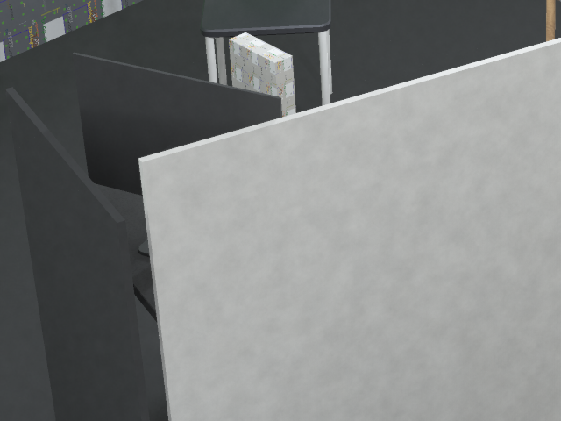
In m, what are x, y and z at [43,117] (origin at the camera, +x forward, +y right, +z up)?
(6.864, -0.858, 0.335)

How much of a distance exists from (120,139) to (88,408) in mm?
760

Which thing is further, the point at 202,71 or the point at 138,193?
the point at 202,71

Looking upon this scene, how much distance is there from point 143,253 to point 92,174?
24.7 centimetres

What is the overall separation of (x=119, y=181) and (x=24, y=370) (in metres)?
1.097

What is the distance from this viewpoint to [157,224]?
13.792 feet

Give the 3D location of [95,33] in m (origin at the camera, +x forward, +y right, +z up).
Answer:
(7.448, -0.725, 0.694)

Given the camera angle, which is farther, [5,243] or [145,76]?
[5,243]

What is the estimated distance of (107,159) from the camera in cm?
461.0

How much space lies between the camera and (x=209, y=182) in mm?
4215

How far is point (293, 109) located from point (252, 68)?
0.148 metres

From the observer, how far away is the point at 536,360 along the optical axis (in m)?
4.927

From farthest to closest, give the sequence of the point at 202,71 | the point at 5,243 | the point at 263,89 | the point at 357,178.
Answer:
the point at 202,71 > the point at 5,243 > the point at 263,89 > the point at 357,178

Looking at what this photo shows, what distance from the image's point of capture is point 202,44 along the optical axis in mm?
7307

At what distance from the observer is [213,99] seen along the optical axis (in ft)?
14.237

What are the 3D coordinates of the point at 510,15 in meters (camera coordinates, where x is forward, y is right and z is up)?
(7.358, 0.893, 0.757)

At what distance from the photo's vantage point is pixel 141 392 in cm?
439.3

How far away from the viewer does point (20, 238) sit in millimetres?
6153

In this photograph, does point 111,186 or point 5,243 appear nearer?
point 111,186

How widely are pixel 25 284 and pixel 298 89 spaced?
1498mm

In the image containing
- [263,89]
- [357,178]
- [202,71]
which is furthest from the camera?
[202,71]

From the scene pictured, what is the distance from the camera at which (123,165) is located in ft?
15.066

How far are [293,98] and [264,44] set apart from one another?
0.159 m
